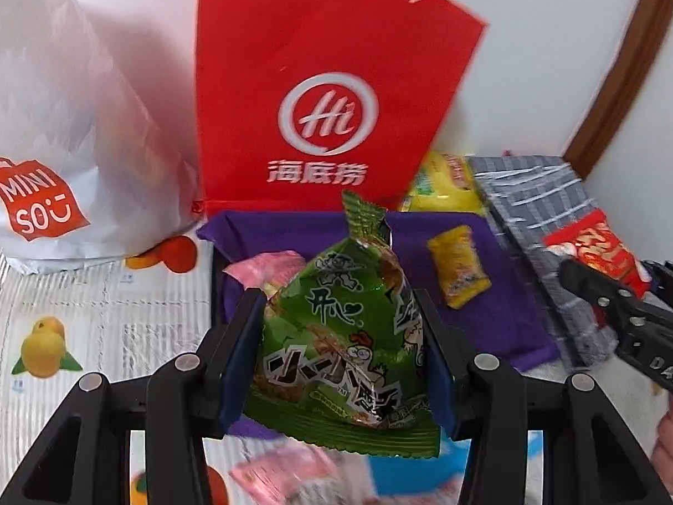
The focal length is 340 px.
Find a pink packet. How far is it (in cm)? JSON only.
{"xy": [269, 271], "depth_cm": 27.5}
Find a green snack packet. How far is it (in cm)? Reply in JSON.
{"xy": [340, 361], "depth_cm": 8.6}
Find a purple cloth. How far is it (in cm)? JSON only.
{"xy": [503, 319], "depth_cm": 33.9}
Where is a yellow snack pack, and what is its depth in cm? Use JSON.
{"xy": [463, 279], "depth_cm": 34.5}
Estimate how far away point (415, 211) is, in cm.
41.5
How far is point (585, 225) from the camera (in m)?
0.168
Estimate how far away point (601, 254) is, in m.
0.160
